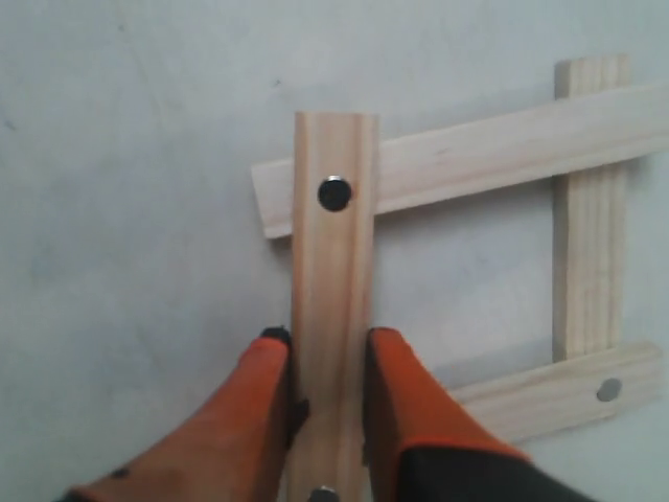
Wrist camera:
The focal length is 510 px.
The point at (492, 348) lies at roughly 156 millimetres from the camera.
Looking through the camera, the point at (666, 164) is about 156 millimetres away.
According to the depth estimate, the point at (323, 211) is 107 millimetres from the camera.
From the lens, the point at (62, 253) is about 124 millimetres away.
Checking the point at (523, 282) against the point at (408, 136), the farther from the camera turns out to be the point at (523, 282).
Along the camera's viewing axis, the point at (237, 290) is 135 millimetres out.
